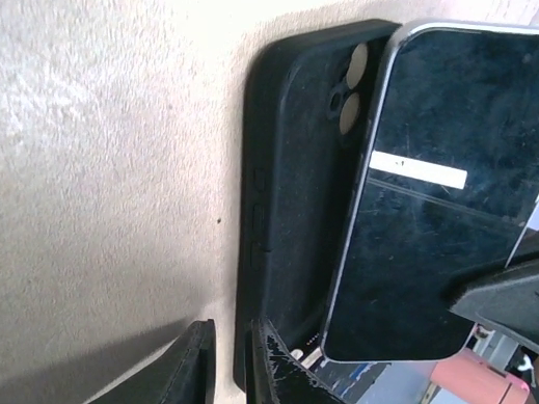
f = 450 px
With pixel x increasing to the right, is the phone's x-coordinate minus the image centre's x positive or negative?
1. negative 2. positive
2
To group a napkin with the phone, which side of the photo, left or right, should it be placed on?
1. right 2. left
1
